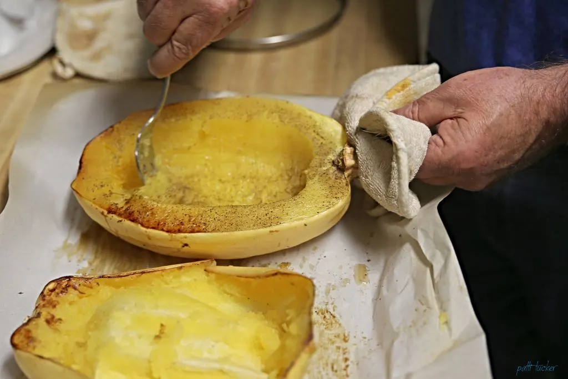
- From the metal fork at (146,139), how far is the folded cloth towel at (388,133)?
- around 215 millimeters
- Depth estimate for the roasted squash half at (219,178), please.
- around 688 millimeters
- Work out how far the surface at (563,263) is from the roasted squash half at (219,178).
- around 309 millimeters
